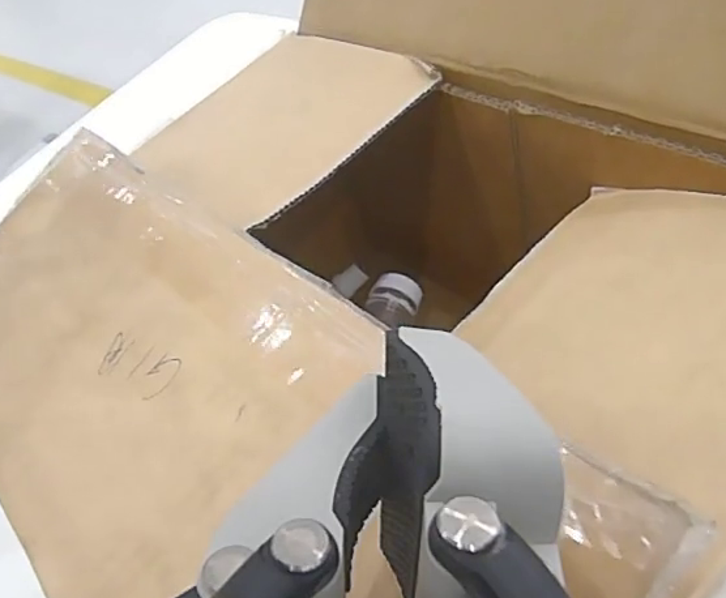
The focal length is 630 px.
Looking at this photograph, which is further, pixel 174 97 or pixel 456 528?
pixel 174 97

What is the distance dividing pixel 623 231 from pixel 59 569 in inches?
7.40

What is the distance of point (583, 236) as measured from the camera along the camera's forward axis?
189 millimetres

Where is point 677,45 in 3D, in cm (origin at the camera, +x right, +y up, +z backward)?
(9.5, 7.7, -19.3)

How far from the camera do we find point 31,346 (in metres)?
0.229

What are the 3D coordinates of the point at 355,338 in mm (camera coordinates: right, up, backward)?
(-3, -12, -174)

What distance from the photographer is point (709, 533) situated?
11.8cm

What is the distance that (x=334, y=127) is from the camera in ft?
0.873

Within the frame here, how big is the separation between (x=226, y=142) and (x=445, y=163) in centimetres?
9.6

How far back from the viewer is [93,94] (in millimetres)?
2358

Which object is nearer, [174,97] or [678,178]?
[678,178]

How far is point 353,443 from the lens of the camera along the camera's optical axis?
107 mm

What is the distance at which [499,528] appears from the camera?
8.0 cm

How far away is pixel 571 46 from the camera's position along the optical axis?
217mm

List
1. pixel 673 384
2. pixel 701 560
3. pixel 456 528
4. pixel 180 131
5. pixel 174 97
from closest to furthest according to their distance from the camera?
1. pixel 456 528
2. pixel 701 560
3. pixel 673 384
4. pixel 180 131
5. pixel 174 97

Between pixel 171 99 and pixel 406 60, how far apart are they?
533 millimetres

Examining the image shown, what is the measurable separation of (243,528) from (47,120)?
2.565 m

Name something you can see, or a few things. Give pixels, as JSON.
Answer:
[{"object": "bottle", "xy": [392, 289]}]
